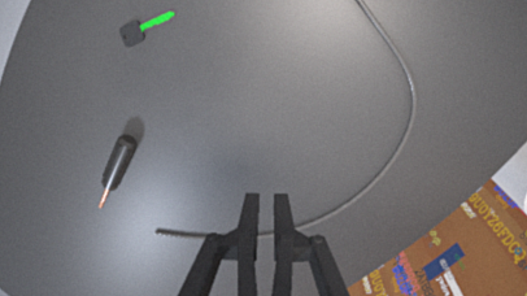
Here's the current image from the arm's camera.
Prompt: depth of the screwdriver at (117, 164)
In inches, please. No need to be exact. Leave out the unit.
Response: 10

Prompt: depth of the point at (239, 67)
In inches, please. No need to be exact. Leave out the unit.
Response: 10

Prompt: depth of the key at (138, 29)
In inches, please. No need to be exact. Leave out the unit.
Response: 9

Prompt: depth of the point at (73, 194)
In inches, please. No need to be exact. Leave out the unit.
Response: 12

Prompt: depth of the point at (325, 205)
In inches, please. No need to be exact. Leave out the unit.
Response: 12

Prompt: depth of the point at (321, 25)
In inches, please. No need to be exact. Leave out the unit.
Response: 9

